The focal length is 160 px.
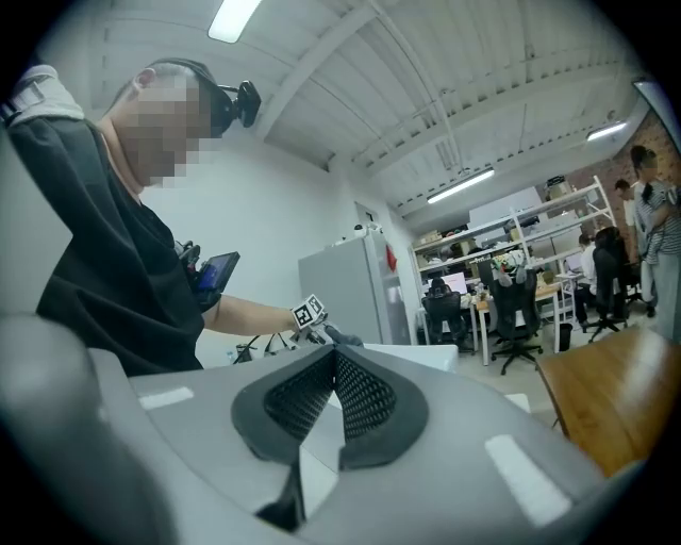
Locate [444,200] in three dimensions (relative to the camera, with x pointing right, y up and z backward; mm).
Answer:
(2115, 1425, -2802)

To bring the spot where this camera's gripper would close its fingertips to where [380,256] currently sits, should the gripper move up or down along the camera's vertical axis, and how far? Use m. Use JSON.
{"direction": "up", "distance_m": 0.129}

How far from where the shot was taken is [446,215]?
2886 millimetres

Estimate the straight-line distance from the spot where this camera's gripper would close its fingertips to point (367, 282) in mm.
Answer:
702

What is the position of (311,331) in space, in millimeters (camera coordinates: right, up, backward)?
(-85, -179, -454)

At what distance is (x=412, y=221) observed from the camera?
3.314 m

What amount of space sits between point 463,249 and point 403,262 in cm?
120.1

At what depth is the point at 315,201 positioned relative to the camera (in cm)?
152.0

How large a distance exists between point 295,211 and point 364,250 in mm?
824

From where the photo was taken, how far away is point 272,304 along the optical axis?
999 mm

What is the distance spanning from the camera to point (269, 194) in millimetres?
1170

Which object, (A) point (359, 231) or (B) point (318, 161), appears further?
(B) point (318, 161)

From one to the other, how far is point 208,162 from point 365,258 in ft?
4.265

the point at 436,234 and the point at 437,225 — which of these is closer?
the point at 436,234

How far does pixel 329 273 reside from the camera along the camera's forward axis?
929 mm

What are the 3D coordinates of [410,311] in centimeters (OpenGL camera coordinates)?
(108.2, -63.0, -234.2)

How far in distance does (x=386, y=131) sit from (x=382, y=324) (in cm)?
201.4

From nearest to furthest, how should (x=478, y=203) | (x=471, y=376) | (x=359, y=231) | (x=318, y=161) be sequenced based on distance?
1. (x=359, y=231)
2. (x=471, y=376)
3. (x=318, y=161)
4. (x=478, y=203)

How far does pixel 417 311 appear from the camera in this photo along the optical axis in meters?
2.545

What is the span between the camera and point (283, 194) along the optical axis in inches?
49.91

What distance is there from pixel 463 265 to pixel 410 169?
2147mm

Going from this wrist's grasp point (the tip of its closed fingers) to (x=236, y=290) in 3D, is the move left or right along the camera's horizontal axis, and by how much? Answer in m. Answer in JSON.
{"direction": "left", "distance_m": 0.607}

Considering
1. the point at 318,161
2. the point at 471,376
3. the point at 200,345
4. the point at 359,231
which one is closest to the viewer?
the point at 200,345

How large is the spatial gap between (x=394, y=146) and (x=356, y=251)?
1.812 meters

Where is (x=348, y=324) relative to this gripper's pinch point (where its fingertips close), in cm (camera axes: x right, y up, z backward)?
(5.2, -23.4, -73.5)

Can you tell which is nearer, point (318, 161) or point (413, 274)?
point (318, 161)

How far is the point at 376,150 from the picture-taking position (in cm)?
175.3
